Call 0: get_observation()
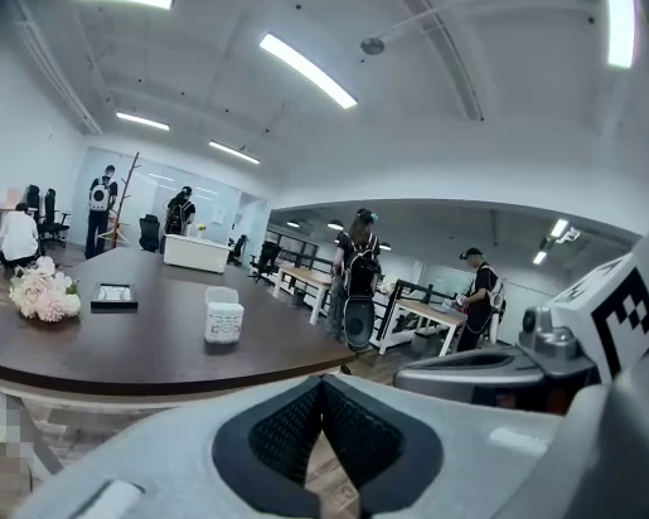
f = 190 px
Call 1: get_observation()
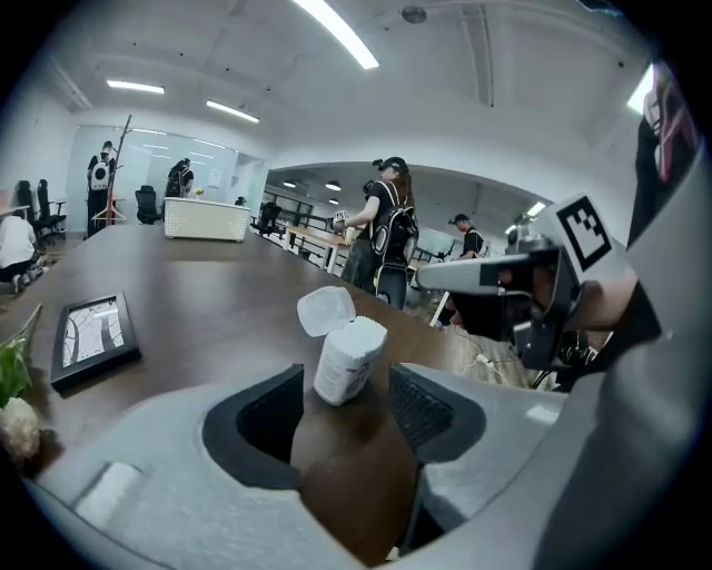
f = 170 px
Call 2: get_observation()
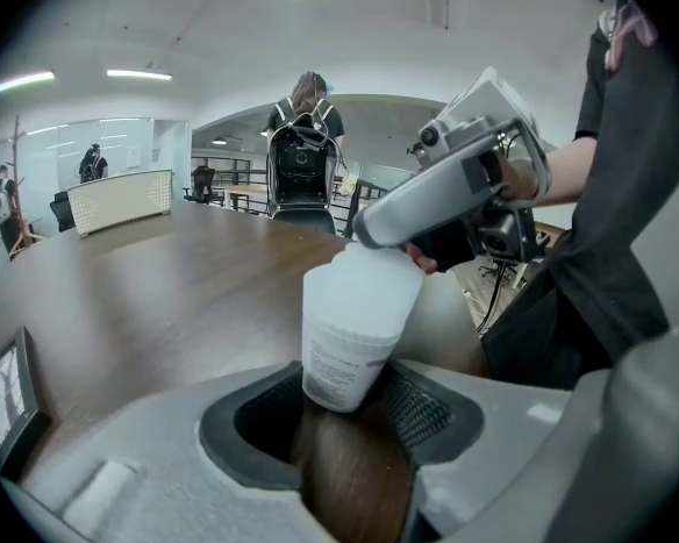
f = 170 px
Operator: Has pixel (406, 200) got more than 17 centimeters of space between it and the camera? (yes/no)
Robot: no
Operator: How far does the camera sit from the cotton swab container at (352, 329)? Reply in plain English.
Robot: Depth: 8 centimeters.
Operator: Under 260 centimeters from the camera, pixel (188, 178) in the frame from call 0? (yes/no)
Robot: no
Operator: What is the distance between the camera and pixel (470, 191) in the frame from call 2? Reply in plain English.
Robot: I'd say 8 centimeters.
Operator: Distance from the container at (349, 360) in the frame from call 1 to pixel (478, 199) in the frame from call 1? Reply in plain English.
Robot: roughly 475 centimeters
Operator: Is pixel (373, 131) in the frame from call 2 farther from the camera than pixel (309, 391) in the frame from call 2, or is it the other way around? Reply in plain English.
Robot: I'd go with pixel (373, 131) in the frame from call 2.
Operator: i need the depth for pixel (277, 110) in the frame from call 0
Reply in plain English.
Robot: It's roughly 336 centimeters from the lens.
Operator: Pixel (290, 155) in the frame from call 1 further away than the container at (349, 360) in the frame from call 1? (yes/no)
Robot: yes
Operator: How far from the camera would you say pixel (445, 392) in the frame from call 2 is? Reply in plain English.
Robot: Looks like 6 centimeters.
